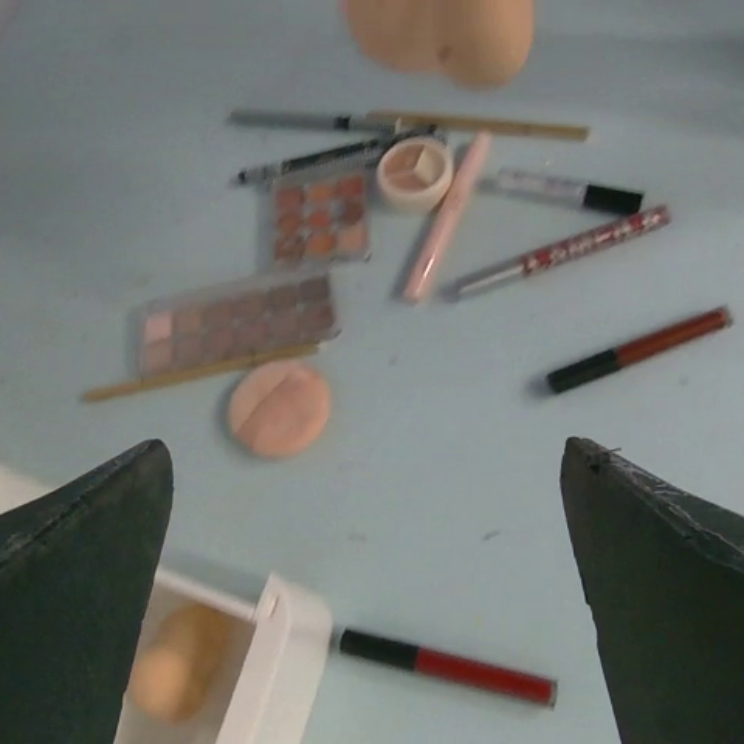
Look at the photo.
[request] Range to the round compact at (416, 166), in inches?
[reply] It's about 17 in away.
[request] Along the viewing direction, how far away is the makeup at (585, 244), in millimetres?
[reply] The camera is 394 mm from the makeup at (585, 244).
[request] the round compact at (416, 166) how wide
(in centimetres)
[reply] That'd be about 5 cm.
